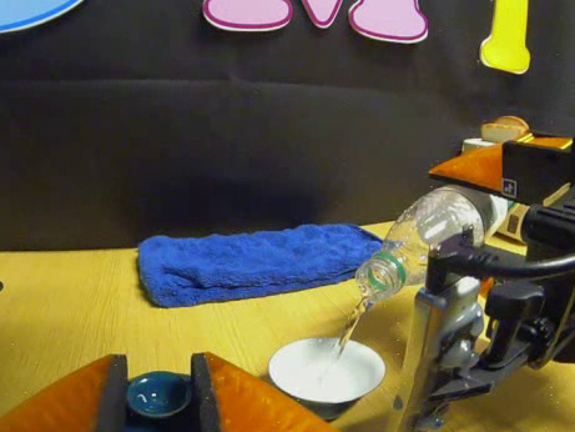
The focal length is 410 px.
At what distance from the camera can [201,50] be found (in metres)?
0.416

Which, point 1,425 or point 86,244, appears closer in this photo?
point 1,425

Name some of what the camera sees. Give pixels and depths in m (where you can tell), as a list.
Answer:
- clear water bottle [415, 242]
- dark teal teacup lid [156, 402]: 0.120 m
- open white teacup [328, 371]: 0.264 m
- folded blue towel [257, 264]: 0.485 m

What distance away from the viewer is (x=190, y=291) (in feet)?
1.387

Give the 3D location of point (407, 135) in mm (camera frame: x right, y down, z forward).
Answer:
(193, -132, 594)

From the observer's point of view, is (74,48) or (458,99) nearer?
(74,48)

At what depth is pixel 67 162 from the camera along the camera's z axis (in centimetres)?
42.2

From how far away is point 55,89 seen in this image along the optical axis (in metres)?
0.369

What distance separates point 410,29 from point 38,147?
1.767 ft

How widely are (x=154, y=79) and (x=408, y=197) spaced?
0.461 m

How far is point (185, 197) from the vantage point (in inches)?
20.00

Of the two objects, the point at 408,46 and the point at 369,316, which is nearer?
the point at 369,316

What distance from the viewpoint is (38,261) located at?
468 mm

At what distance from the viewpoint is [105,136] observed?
0.424 metres

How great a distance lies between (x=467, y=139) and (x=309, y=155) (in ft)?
1.059

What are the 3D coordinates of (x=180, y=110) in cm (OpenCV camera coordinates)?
(-12.3, -14.2, 44.3)

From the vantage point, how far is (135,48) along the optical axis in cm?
38.4

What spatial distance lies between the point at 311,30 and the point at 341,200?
279mm
